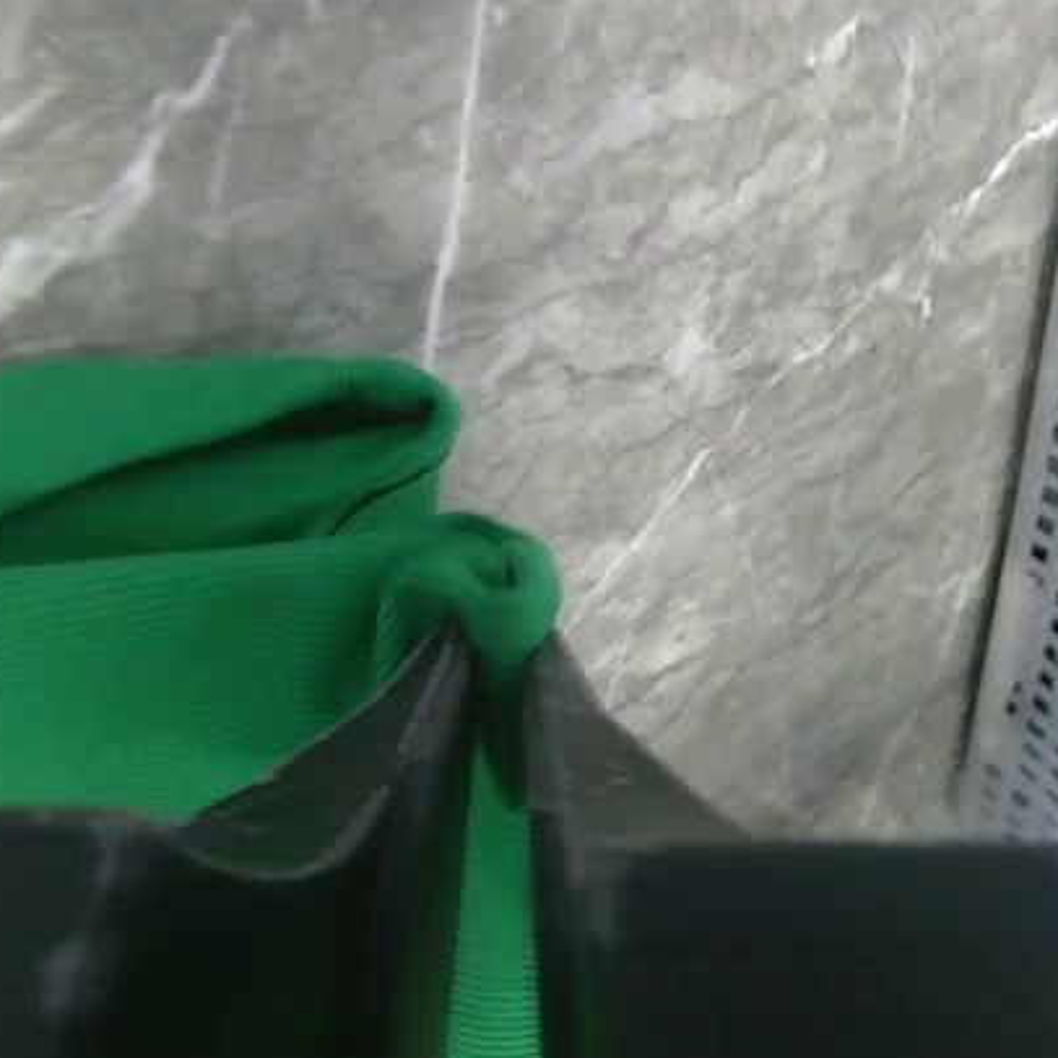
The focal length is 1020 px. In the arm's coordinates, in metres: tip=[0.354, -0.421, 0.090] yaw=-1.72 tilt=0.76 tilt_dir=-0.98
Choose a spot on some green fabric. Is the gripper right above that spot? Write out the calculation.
Green fabric: pixel (55, 580)
Going straight down, the gripper lands at: (499, 642)
Gap right in the picture ≈ -0.051 m
Gap up in the picture ≈ 0.005 m
Picture right, in the arm's axes = (cos(yaw), sin(yaw)) = (cos(-1.72), sin(-1.72)) = (-0.149, -0.989)
Picture up, in the arm's axes = (-sin(yaw), cos(yaw)) = (0.989, -0.149)
Move = gap right × picture right + gap up × picture up = -0.051 × (-0.149, -0.989) + 0.005 × (0.989, -0.149) = (0.013, 0.050) m
Goal = tip + move = (0.354, -0.421) + (0.013, 0.050) = (0.367, -0.371) m
Length of the move = √(0.013² + 0.050²) = 0.052 m
Lined up (within 0.02 m)? 0.052 ≥ 0.02, so no
